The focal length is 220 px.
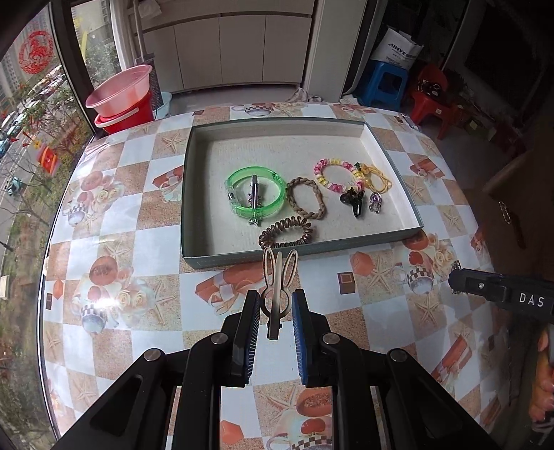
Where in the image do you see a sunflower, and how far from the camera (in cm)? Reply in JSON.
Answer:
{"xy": [378, 176], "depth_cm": 31.5}

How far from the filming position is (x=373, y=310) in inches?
8.73

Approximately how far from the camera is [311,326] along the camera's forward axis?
8.4cm

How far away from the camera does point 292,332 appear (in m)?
0.206

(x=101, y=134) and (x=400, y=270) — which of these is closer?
(x=400, y=270)

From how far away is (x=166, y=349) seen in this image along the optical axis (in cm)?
18.3

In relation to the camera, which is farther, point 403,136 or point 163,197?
point 403,136

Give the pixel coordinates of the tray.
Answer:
(345, 234)

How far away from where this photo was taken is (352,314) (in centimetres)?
21.9

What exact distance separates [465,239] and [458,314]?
0.457ft

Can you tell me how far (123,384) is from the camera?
44 mm

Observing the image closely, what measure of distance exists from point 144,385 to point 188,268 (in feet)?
0.631

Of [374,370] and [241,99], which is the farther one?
[241,99]

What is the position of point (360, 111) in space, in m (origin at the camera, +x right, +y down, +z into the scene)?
(0.178, -0.246, 0.406)

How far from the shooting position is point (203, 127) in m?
0.296

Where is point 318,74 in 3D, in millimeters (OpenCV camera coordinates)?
(282, -1032, 1231)

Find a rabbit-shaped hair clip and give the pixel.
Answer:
(278,287)

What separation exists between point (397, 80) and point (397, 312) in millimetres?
1802

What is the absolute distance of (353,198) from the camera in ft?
0.890

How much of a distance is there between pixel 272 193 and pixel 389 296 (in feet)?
0.639
